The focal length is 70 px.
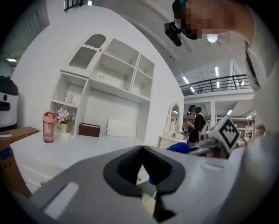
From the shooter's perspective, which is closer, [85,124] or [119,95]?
[85,124]

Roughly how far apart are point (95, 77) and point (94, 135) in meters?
0.66

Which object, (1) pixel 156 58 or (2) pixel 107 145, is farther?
(1) pixel 156 58

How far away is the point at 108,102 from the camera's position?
2.574 ft

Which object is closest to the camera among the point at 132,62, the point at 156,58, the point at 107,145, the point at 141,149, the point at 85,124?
the point at 141,149

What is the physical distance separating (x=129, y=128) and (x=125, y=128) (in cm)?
6.8

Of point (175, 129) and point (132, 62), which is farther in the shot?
point (175, 129)

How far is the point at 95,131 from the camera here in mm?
576

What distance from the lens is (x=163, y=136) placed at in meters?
1.24

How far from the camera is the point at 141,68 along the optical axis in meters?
1.05

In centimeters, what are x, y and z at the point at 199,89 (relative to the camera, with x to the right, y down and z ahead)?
(398.6, -147.1, 342.8)

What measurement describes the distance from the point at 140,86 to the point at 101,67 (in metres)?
0.62

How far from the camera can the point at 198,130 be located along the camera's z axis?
98.5 cm

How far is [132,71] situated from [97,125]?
2.497ft

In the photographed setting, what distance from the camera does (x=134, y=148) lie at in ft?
0.31

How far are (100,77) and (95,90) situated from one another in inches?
8.49

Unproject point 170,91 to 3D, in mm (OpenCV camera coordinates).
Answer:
(761, -505, 1537)

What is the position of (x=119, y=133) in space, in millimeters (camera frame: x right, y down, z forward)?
(-257, 271, 819)

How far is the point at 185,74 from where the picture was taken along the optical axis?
438.6 cm

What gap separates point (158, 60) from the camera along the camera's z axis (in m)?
1.33

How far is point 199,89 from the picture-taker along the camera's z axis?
136.60 inches

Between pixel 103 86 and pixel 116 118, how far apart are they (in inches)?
16.10

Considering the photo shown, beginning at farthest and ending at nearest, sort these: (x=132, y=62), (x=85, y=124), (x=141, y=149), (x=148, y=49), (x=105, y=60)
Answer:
1. (x=148, y=49)
2. (x=132, y=62)
3. (x=105, y=60)
4. (x=85, y=124)
5. (x=141, y=149)
